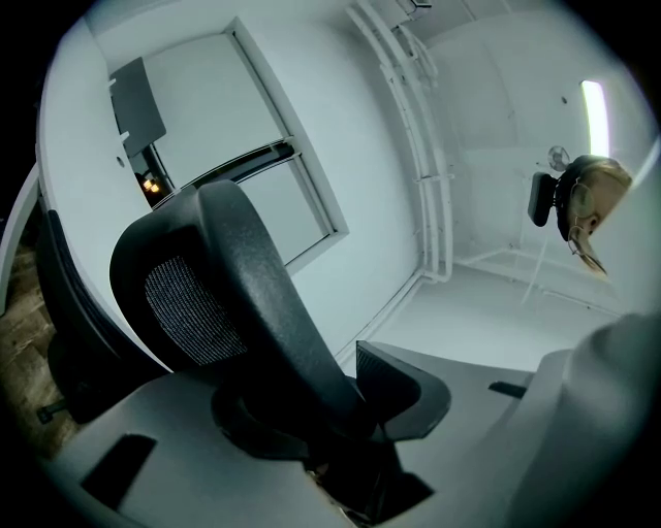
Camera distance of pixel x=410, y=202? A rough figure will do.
It's 163 centimeters away.
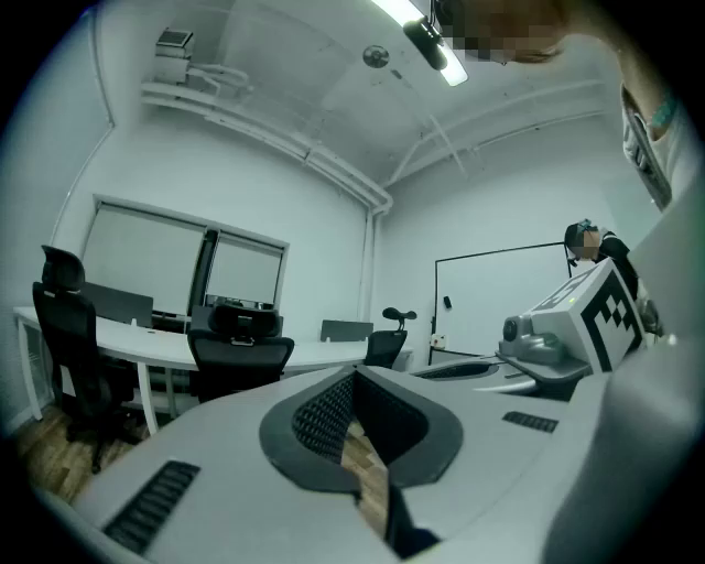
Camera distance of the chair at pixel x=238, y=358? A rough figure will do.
It's 67 centimeters away.
